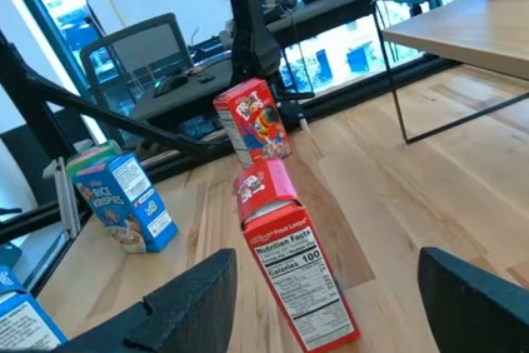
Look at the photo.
Give me the side offset to the red box @ (279, 230), measured from the fingertips.
2.0 cm left
Is the blue cereal box @ (113, 183) right of the gripper or left of it?
Left
Estimate how much forward motion is left before the fingertips draw level with the red box @ (279, 230).
Approx. 11.7 cm
